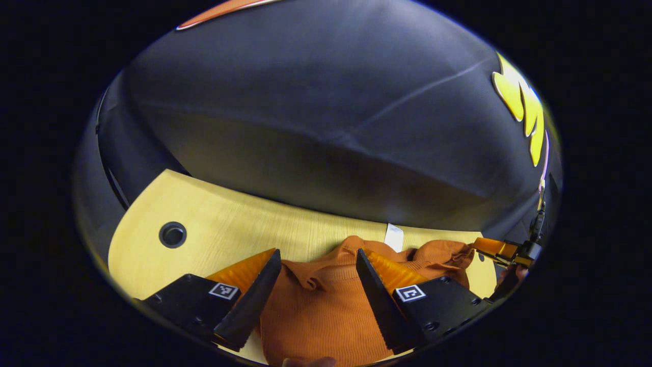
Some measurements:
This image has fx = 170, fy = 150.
Query: From the camera, how far is the spot at (389, 179) in mm? Just the number.
Result: 162
Query: Tell me how far into the scene the spot at (364, 184) sits, measured from the camera. (Unit: mm) Just the number.
Result: 177
Query: Tell me how far into the scene the spot at (366, 215) sits, measured from the camera. (Unit: mm) Just the number.
Result: 251
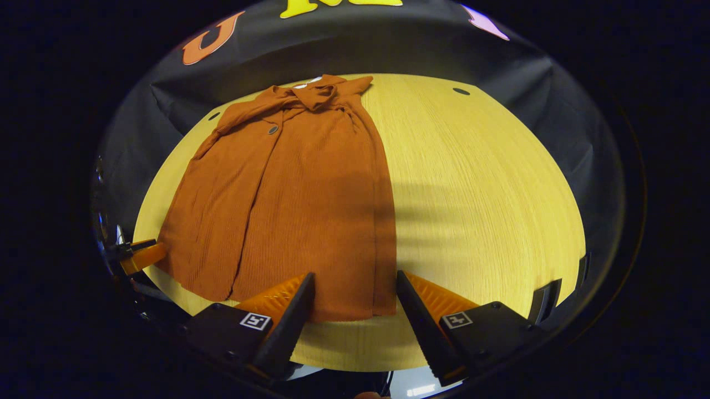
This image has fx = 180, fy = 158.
Query: From the camera, how far is the spot at (343, 307) in mm? Just the number.
Result: 126
Query: Tell me how far into the scene the spot at (445, 92) sits, measured from the camera. (Unit: mm) Just the number.
Result: 346
Query: Tell me how far into the scene the spot at (380, 325) sits, measured from the camera. (Unit: mm) Just the number.
Result: 118
